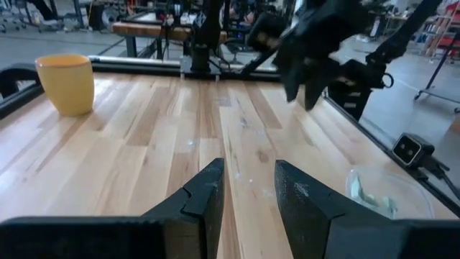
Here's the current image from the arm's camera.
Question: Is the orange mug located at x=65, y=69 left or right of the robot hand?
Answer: Going by the photo, left.

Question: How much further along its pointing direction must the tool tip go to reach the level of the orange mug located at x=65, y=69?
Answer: Approx. 0.324 meters.

